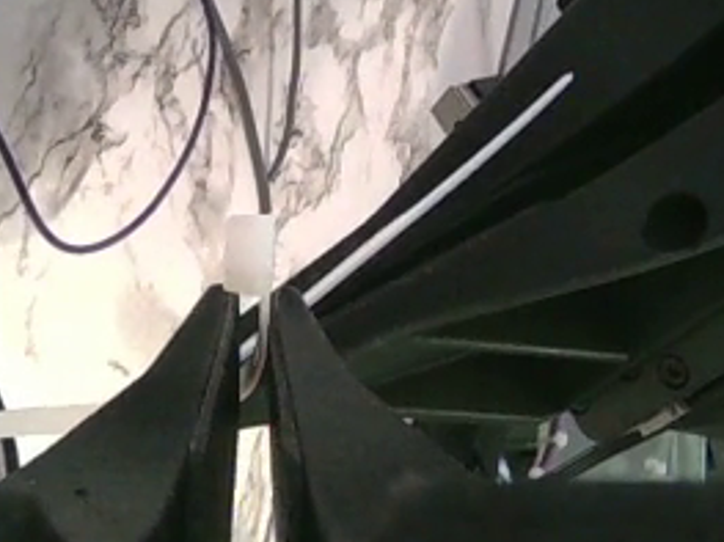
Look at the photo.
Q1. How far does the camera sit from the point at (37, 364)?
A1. Looks like 24.0 centimetres.

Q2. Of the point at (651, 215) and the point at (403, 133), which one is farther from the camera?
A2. Probably the point at (403, 133).

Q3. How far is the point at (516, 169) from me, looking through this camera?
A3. Close to 16.5 centimetres.

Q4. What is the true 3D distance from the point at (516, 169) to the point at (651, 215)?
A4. Roughly 2.1 centimetres.

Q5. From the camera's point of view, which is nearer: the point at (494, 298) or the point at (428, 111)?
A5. Should be the point at (494, 298).

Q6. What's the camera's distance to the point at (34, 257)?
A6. Roughly 24.2 centimetres.

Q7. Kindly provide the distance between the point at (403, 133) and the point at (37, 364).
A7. They're about 23.4 centimetres apart.

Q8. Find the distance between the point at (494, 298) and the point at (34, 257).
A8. Looks like 12.2 centimetres.

